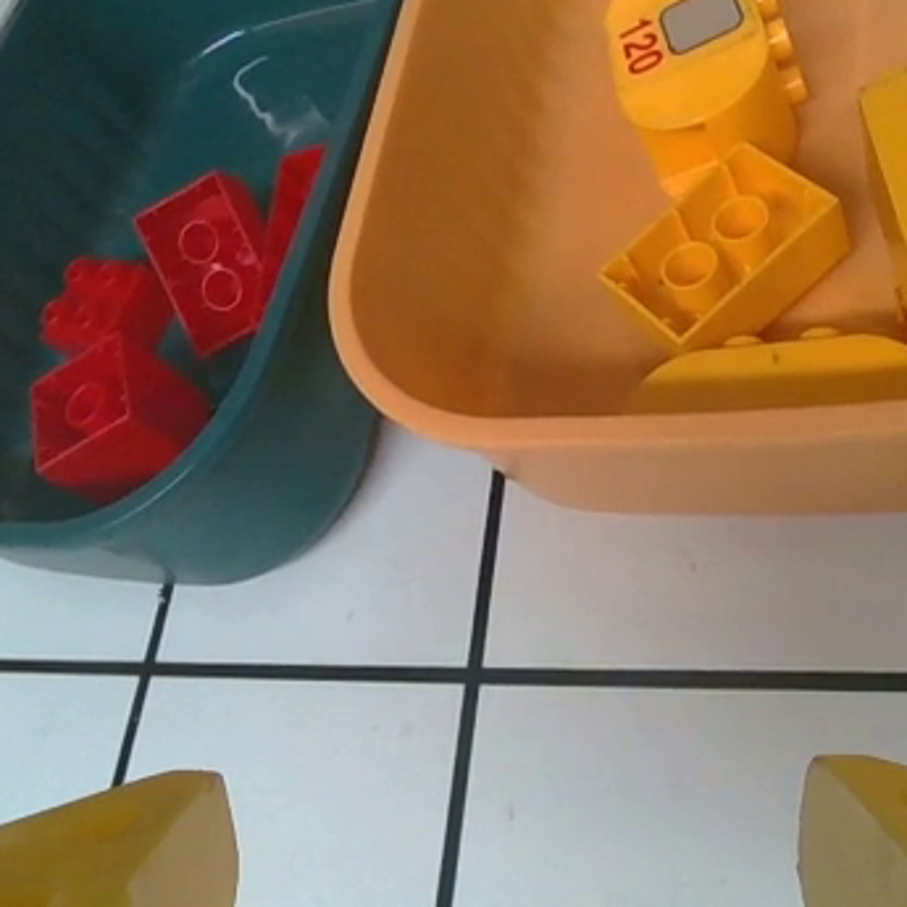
Query: Does the extended centerline of the gripper come within 1.2 cm of the orange tray at (440, 361)? (yes/no)
Result: no
Query: Is the gripper currently to the right of the dark teal tray at (46, 143), so that it must move left? (yes/no)
Result: yes
Query: How far into the scene is the dark teal tray at (46, 143), counting from the camera?
Result: 35.8 cm
Query: Would the orange tray at (440, 361) remain out ahead of the end effector after it moves 40 cm forward? (yes/no)
Result: no
